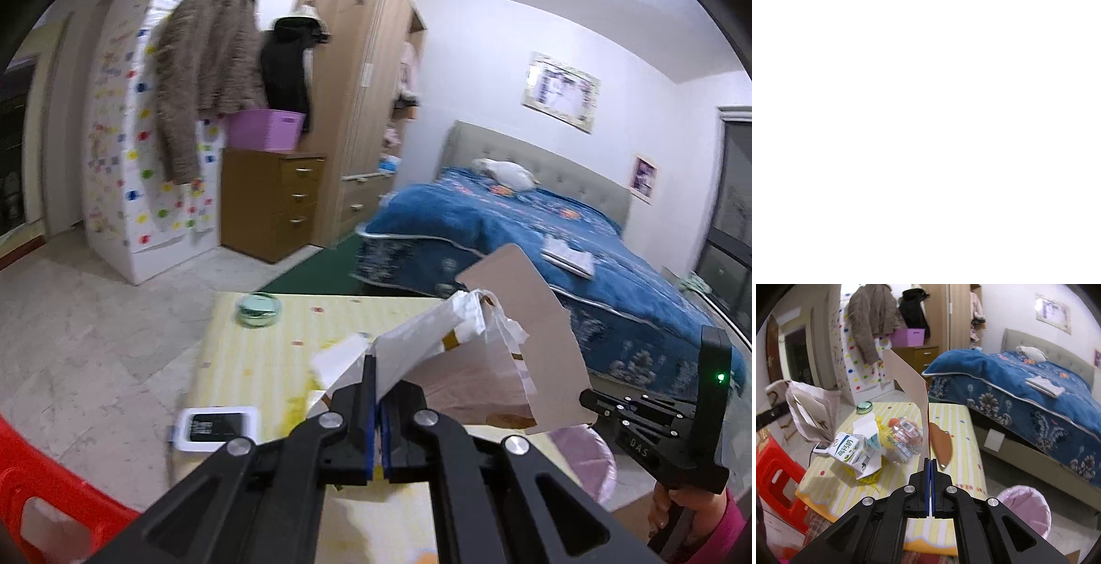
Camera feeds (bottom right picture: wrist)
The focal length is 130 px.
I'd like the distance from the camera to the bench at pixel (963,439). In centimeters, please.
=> Maybe 35.7cm.
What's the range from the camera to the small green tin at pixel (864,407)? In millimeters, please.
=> The depth is 462mm.
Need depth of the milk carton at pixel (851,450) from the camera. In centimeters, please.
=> Somewhere near 23.2cm.
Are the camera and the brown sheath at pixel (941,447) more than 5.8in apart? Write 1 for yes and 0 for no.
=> 1
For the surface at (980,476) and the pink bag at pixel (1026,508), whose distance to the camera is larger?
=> The pink bag at pixel (1026,508), I'd say.
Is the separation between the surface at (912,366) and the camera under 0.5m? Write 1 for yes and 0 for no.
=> 0
